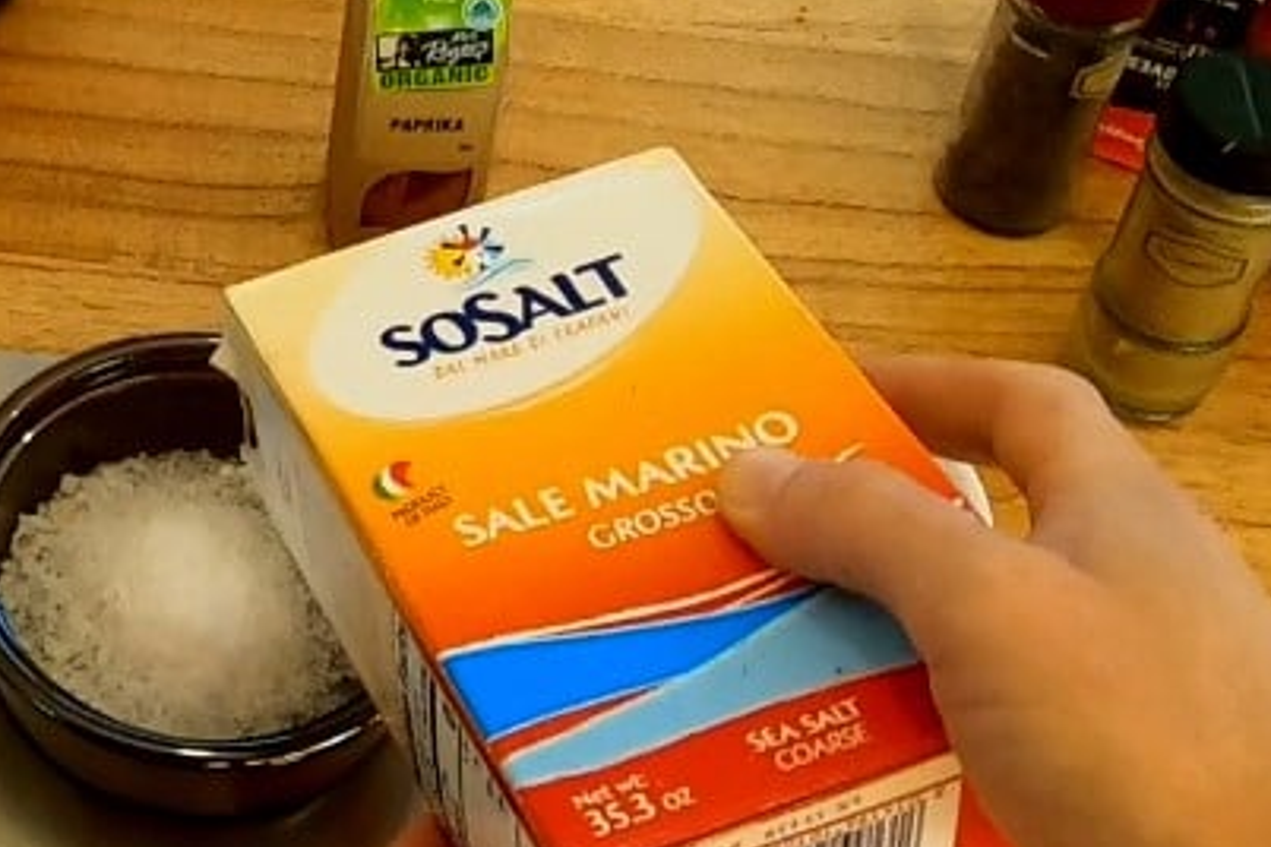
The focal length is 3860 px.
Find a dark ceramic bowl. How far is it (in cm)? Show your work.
Location: (26, 478)
Edge pixels: (45, 371), (210, 813)
Span in pixels = √((210 - 45)² + (813 - 371)²) = 472 px
Real span ≈ 10.9 cm
Distance from the camera = focal length · real span / span in pixels = 3860 · 10.9 / 472 = 89.1 cm
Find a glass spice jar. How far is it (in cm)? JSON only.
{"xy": [1199, 232], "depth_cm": 98.7}
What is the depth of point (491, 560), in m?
0.761
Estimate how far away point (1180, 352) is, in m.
1.011
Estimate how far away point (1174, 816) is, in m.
0.761
